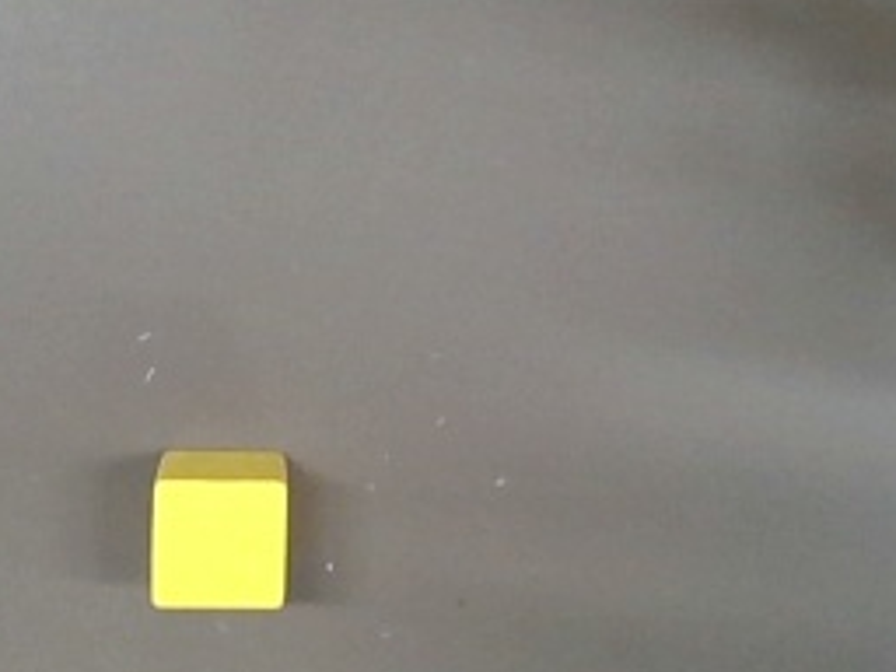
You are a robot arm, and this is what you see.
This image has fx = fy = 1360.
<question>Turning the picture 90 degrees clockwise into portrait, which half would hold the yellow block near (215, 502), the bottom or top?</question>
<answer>Top</answer>
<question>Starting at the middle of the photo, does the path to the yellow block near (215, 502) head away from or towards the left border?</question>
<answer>Towards</answer>
